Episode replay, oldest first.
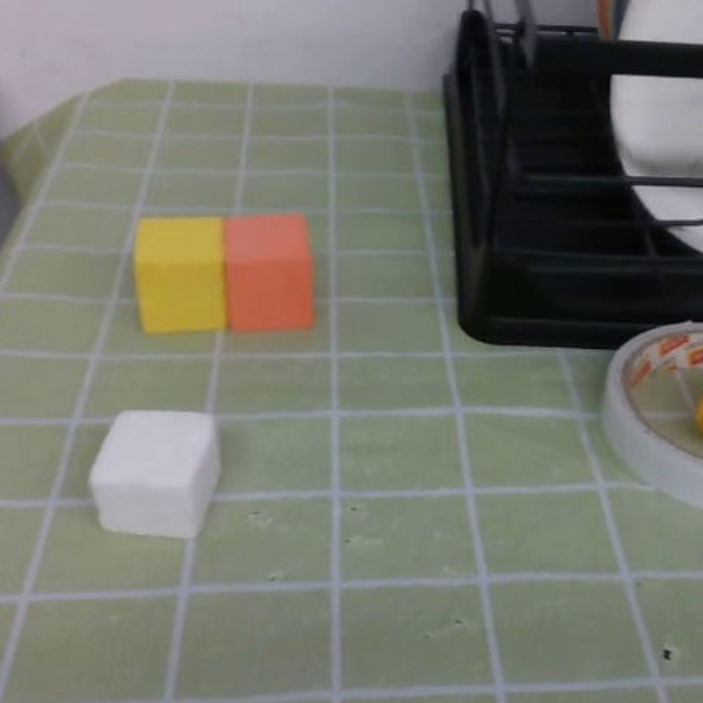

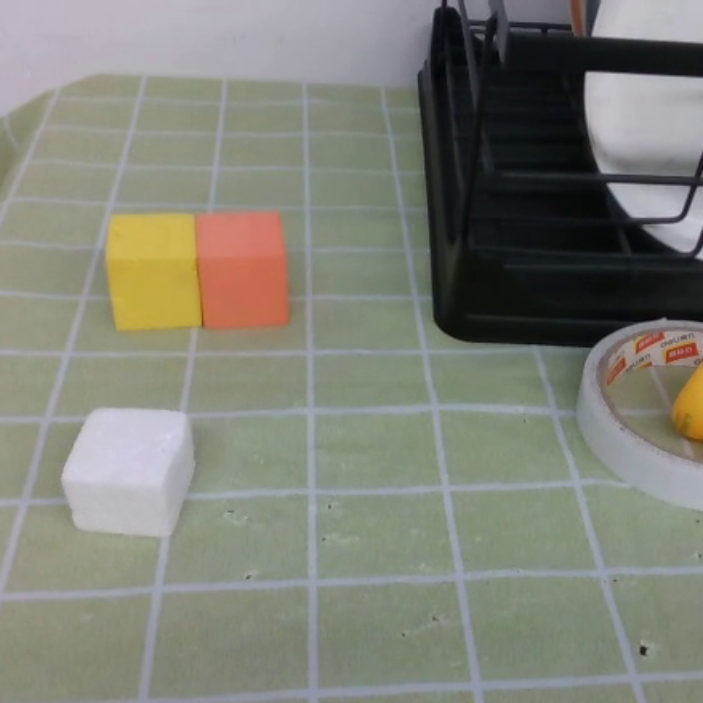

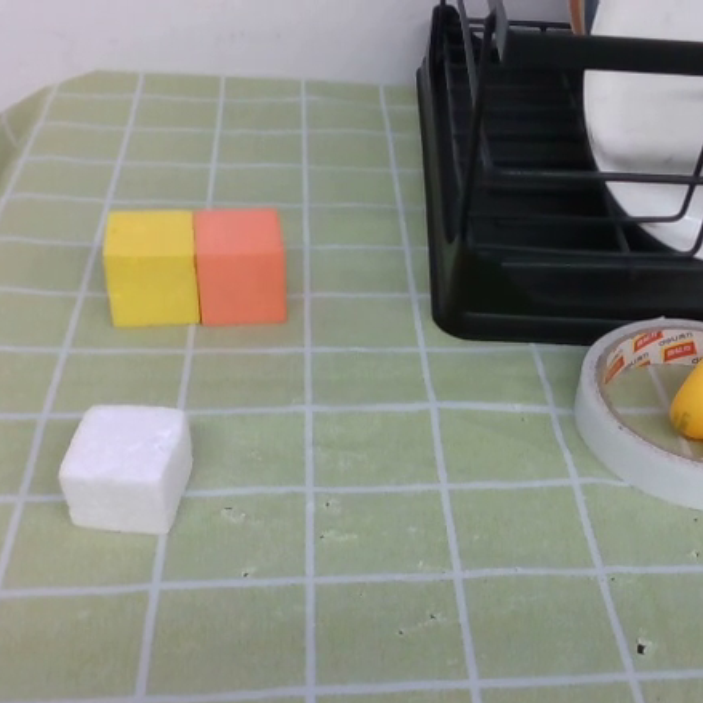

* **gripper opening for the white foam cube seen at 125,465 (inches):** 1.8
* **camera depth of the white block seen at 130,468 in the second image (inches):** 13.0
